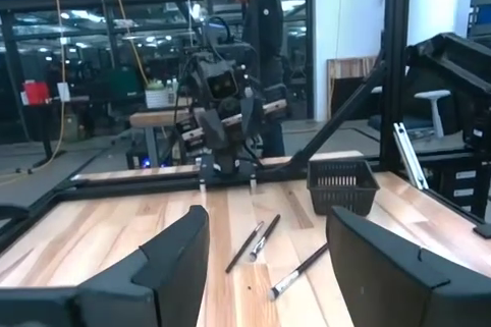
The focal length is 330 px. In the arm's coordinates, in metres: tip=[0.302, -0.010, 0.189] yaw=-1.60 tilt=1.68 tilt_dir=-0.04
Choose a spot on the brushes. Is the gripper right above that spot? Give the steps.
Brushes: pixel (259, 244)
Where the gripper would land: below the picture
Error right in the picture ≈ -0.004 m
Error up in the picture ≈ 0.334 m
Picture right, in the arm's axes = (cos(yaw), sin(yaw)) = (cos(-1.60), sin(-1.60)) = (-0.029, -1.000)
Picture up, in the arm's axes = (-sin(yaw), cos(yaw)) = (1.000, -0.029)
Move = error right × picture right + error up × picture up = -0.004 × (-0.029, -1.000) + 0.334 × (1.000, -0.029) = (0.334, -0.006) m
Goal = tip + move = (0.302, -0.010) + (0.334, -0.006) = (0.636, -0.016) m
Length of the move = √(0.334² + (-0.006)²) = 0.334 m
Lined up (within 0.02 m)? 0.334 ≥ 0.02, so no
